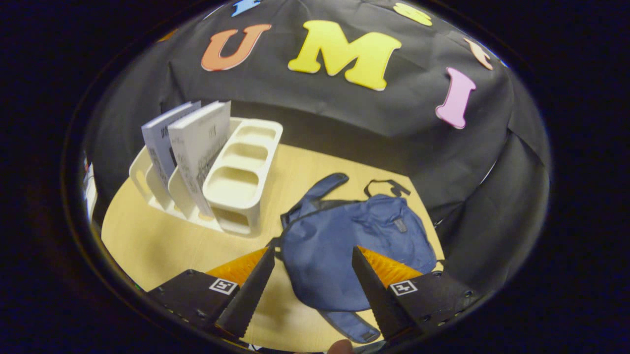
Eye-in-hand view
<question>Does the camera see the spot at x=279, y=203 at a greater distance than the spot at x=301, y=133? (Y/N)</question>
<answer>N</answer>
<question>The spot at x=391, y=120 is how far from the camera? Roughly is fine.</question>
<answer>0.50 metres</answer>
<question>Estimate the true distance between the spot at x=411, y=280 and the spot at x=348, y=179. Roughly is fine.</question>
<answer>0.51 metres</answer>
<question>What's the depth of the spot at x=331, y=101 in this frame? Roughly is fine.</question>
<answer>0.50 metres</answer>
<question>Relative to the camera, is the spot at x=436, y=119 farther off than the spot at x=411, y=280? (Y/N)</question>
<answer>Y</answer>
<question>Between the spot at x=301, y=133 and the spot at x=436, y=119, how far is it? Roughly is fine.</question>
<answer>0.56 metres</answer>
